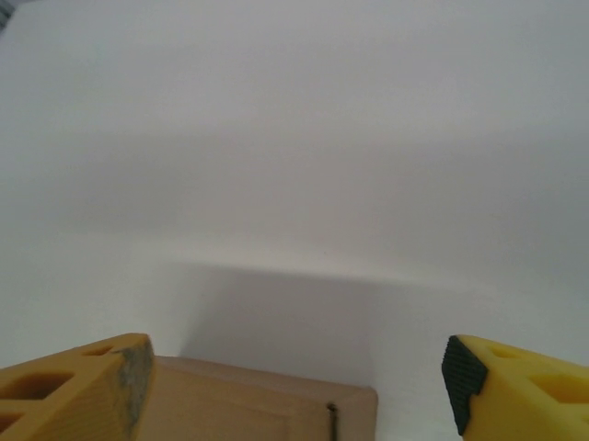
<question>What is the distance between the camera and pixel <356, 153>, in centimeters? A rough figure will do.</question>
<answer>29 centimeters, roughly.</answer>
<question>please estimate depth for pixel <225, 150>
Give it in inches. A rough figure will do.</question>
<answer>The depth is 13 inches.</answer>
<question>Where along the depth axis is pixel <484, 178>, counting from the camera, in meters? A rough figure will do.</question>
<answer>Its depth is about 0.25 meters.</answer>
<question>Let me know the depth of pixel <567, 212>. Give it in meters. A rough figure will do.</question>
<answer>Roughly 0.23 meters.</answer>
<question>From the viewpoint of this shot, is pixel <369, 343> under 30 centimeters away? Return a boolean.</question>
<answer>True</answer>
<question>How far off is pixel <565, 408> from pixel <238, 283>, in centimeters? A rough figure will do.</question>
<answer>Around 25 centimeters.</answer>
